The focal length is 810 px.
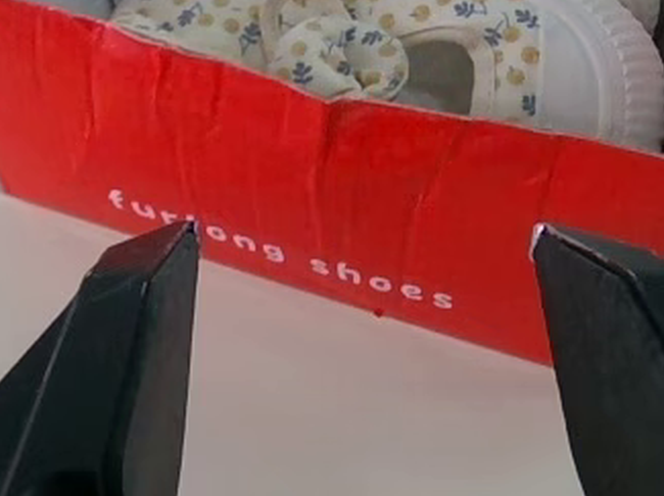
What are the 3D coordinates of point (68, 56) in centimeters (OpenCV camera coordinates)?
(-6.0, -4.4, 18.0)

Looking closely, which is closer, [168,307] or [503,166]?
[168,307]

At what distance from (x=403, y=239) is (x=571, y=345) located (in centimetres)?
9.7

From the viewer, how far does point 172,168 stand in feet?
0.64

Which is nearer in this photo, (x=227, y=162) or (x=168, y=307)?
(x=168, y=307)

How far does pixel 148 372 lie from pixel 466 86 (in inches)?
6.28

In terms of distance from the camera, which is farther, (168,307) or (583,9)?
(583,9)

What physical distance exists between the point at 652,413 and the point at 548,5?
0.522 ft

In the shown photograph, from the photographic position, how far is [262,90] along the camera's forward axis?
168 mm

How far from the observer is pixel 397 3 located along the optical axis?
0.699 ft

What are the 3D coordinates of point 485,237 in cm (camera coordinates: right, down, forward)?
(3.4, -0.2, 17.8)

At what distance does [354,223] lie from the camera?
0.19 metres

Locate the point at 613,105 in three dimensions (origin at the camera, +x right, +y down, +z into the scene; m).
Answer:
(0.071, -0.036, 0.203)

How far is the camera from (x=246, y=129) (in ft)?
0.58

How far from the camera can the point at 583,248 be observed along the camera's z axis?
0.295 feet

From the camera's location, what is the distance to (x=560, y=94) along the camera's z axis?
0.669 feet

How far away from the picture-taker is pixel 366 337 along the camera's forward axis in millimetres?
202

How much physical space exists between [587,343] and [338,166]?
0.10 metres

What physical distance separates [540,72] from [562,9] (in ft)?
0.06

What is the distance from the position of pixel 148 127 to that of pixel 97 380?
0.427ft

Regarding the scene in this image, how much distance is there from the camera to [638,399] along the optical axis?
0.07 meters
